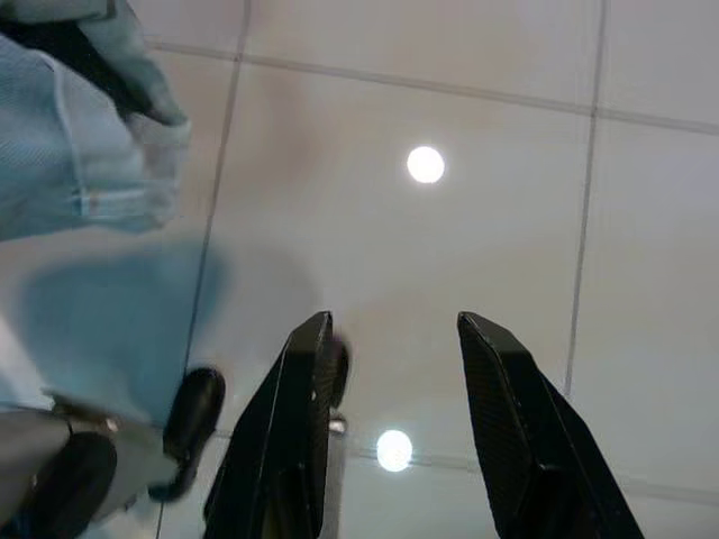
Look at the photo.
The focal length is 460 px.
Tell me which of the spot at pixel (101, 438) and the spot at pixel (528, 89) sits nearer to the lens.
The spot at pixel (101, 438) sits closer.
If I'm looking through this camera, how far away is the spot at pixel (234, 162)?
The depth is 0.71 m.
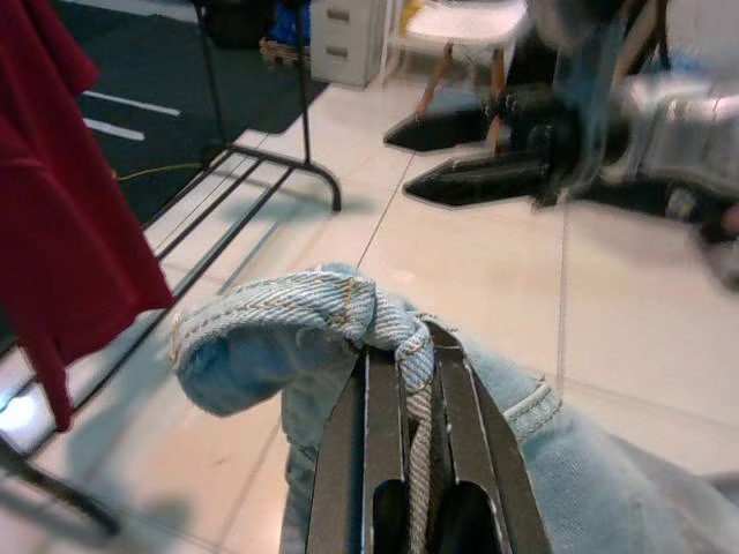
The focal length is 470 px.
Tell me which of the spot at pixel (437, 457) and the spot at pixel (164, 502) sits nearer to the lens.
The spot at pixel (437, 457) sits closer.
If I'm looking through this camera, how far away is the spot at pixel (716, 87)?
The depth is 0.28 m.
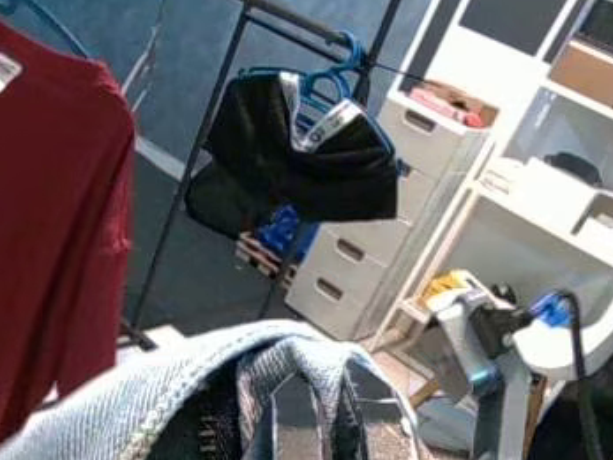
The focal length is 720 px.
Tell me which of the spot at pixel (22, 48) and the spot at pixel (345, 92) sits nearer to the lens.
The spot at pixel (22, 48) sits closer.
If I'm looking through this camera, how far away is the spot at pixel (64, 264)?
The depth is 0.69 m.
